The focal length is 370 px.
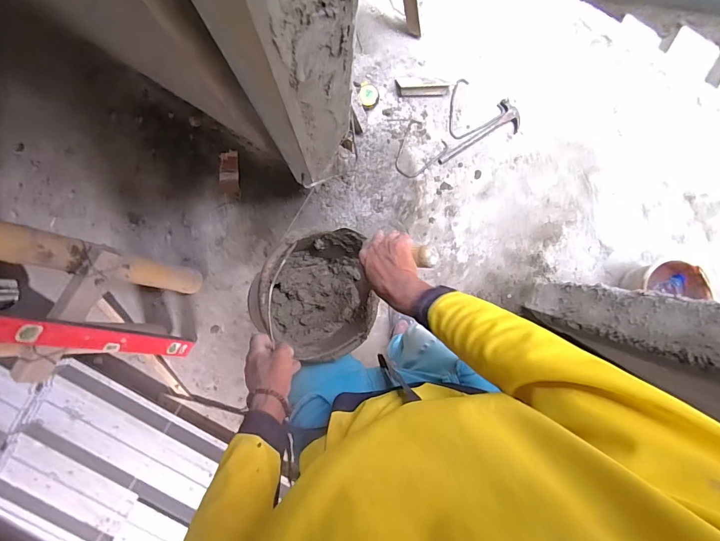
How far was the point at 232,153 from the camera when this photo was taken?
48.49 inches

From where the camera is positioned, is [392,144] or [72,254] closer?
[72,254]

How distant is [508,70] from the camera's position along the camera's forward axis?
4.184 ft

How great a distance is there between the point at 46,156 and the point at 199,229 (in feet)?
1.799

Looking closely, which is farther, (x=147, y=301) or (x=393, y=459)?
(x=147, y=301)

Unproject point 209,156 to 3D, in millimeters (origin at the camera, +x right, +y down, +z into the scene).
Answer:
(-499, -379, 1228)

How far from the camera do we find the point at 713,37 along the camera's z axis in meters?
1.913

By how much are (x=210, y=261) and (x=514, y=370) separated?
1128 mm

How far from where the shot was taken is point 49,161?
1.227 metres

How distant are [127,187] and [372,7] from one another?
101.6 centimetres

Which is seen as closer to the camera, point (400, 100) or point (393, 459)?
point (393, 459)

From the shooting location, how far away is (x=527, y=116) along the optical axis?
1.267m

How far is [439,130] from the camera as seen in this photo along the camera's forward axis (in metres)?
1.282

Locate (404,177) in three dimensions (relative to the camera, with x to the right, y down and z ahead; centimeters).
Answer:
(15.5, -32.3, 128.6)

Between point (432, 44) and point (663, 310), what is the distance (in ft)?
3.473

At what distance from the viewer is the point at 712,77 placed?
1968mm

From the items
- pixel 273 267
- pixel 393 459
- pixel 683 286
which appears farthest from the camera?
pixel 683 286

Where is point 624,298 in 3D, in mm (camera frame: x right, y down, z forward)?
(628, 65, 882)

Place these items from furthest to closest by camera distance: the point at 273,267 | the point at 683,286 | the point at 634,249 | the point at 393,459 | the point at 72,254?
the point at 634,249
the point at 683,286
the point at 72,254
the point at 273,267
the point at 393,459

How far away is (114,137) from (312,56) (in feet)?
3.563

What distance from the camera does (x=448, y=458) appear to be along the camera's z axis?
0.982ft

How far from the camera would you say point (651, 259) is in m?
1.310

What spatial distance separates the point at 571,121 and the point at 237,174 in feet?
3.804
